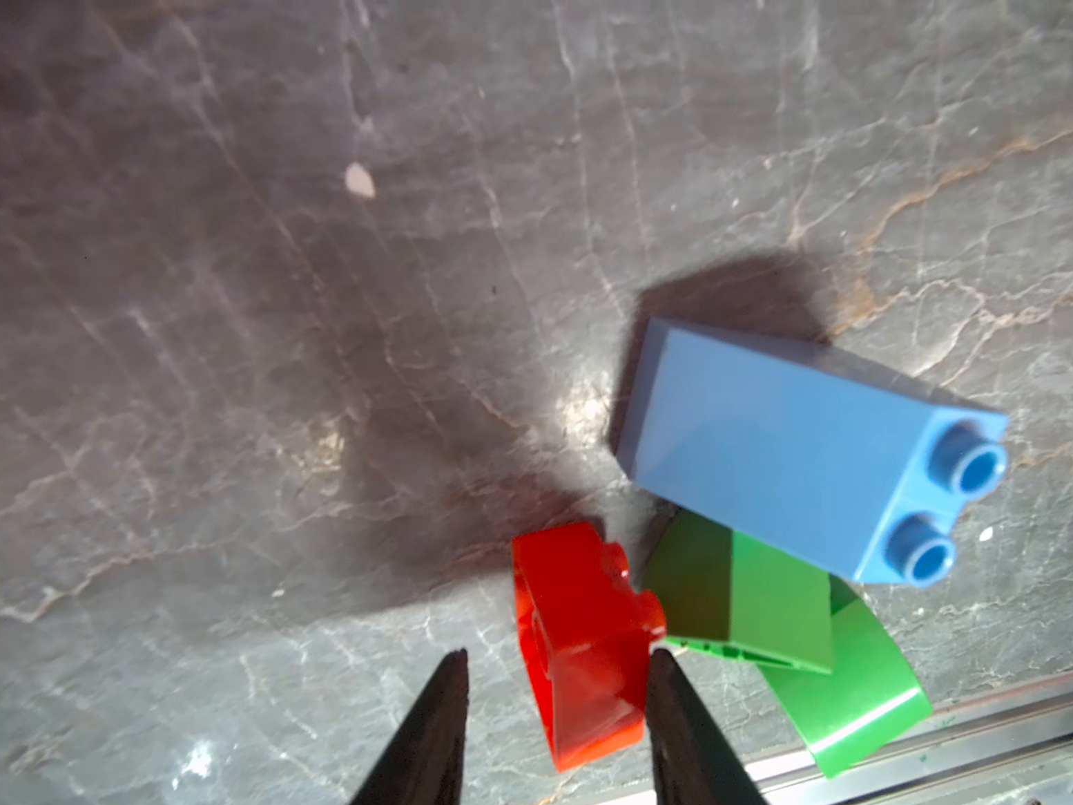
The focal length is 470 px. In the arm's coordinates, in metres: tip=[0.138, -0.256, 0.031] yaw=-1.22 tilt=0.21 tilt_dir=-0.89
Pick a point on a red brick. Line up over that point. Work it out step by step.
Red brick: pixel (579, 647)
Spot straight below the gripper: (551, 681)
Offset right in the picture ~ 0.004 m
Offset up in the picture ~ 0.013 m
Picture right, in the arm's axes = (cos(yaw), sin(yaw)) = (cos(-1.22), sin(-1.22)) = (0.344, -0.939)
Picture up, in the arm's axes = (-sin(yaw), cos(yaw)) = (0.939, 0.344)
Move = offset right * picture right + offset up * picture up = 0.004 * (0.344, -0.939) + 0.013 * (0.939, 0.344) = (0.014, 0.001) m
New position = tip + move = (0.138, -0.256) + (0.014, 0.001) = (0.152, -0.255) m
Distance to move = sqrt(0.014**2 + 0.001**2) = 0.014 m
Already lined up (within 0.02 m)? 0.014 < 0.02, so yes
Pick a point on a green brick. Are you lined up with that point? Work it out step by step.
Green brick: pixel (745, 595)
Spot straight below the gripper: (551, 681)
Offset right in the picture ~ 0.042 m
Offset up in the picture ~ 0.012 m
Picture right, in the arm's axes = (cos(yaw), sin(yaw)) = (cos(-1.22), sin(-1.22)) = (0.344, -0.939)
Picture up, in the arm's axes = (-sin(yaw), cos(yaw)) = (0.939, 0.344)
Move = offset right * picture right + offset up * picture up = 0.042 * (0.344, -0.939) + 0.012 * (0.939, 0.344) = (0.026, -0.035) m
New position = tip + move = (0.138, -0.256) + (0.026, -0.035) = (0.164, -0.291) m
Distance to move = sqrt(0.026**2 + (-0.035)**2) = 0.044 m
Lined up (within 0.02 m)? 0.044 >= 0.02, so no
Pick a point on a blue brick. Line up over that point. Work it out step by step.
Blue brick: pixel (793, 461)
Spot straight below the gripper: (551, 681)
Offset right in the picture ~ 0.044 m
Offset up in the picture ~ 0.044 m
Picture right, in the arm's axes = (cos(yaw), sin(yaw)) = (cos(-1.22), sin(-1.22)) = (0.344, -0.939)
Picture up, in the arm's axes = (-sin(yaw), cos(yaw)) = (0.939, 0.344)
Move = offset right * picture right + offset up * picture up = 0.044 * (0.344, -0.939) + 0.044 * (0.939, 0.344) = (0.056, -0.026) m
New position = tip + move = (0.138, -0.256) + (0.056, -0.026) = (0.194, -0.282) m
Distance to move = sqrt(0.056**2 + (-0.026)**2) = 0.062 m
Already lined up (within 0.02 m)? 0.062 >= 0.02, so no
